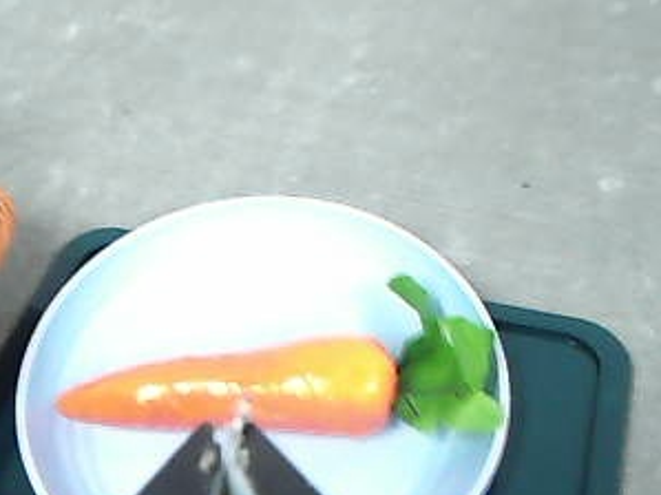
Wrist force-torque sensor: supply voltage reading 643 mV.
[request] Give me the depth of the black tray @ (x=564, y=458). Report lengths in millimetres. A rough figure will do.
[reply] 410 mm
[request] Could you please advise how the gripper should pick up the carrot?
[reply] Grip it gently across the thick part of its body, with one finger on each long side, and lift it straight up.
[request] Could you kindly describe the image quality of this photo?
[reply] Bright but somewhat blurry, with overexposed areas.
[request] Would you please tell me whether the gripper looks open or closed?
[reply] It looks closed or nearly closed.
[request] how far away is the spot @ (x=242, y=390) from the camera in this shot
Report lengths in millimetres. A rough figure will do.
[reply] 390 mm
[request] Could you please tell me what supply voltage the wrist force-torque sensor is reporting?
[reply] The wrist force-torque sensor is reporting a supply voltage of 643 mV.
